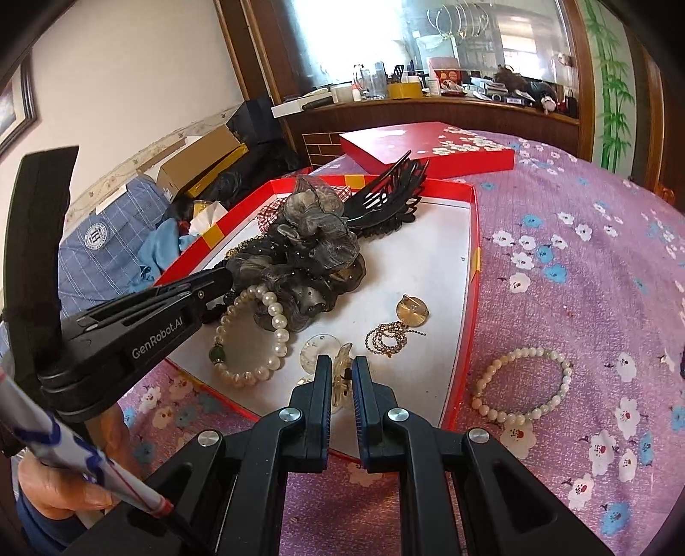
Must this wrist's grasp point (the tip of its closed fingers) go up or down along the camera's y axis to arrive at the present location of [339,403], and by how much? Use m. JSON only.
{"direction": "down", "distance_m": 0.021}

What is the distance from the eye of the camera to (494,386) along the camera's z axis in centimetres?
12.2

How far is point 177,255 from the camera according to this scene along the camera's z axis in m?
0.708

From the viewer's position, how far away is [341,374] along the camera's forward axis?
131mm

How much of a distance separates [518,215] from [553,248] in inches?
2.48

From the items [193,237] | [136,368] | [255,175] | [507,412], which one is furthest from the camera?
[255,175]

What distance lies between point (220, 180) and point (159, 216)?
1.218 feet

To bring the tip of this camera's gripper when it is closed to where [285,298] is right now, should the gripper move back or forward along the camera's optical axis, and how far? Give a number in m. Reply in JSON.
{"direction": "forward", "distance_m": 0.040}

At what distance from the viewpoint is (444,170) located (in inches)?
12.19

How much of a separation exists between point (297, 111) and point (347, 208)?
0.971 meters

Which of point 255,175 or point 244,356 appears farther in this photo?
point 255,175

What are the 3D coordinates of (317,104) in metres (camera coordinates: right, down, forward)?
(-0.079, -0.749, 0.826)

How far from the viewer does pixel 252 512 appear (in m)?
0.039

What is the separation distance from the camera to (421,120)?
0.639 meters

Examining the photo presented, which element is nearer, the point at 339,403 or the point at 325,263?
the point at 339,403

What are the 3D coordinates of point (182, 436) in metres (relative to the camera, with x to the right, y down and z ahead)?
(-0.106, 0.097, 0.137)

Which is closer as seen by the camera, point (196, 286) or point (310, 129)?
point (196, 286)

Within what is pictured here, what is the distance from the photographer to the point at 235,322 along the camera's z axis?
19.0 cm

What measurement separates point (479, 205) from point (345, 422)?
26.2 cm

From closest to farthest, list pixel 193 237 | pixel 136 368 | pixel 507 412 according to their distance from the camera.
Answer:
pixel 136 368 → pixel 507 412 → pixel 193 237

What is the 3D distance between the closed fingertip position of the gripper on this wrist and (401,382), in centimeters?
3.6

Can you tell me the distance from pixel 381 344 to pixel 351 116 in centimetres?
91.8

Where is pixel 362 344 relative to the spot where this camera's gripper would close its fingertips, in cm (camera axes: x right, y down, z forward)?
(1.4, -0.7, 2.9)

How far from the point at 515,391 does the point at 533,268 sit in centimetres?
11.5

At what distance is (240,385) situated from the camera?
5.95 inches

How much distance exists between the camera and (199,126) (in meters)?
1.128

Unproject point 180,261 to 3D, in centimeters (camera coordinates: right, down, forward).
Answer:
(-16.5, -3.5, 23.9)
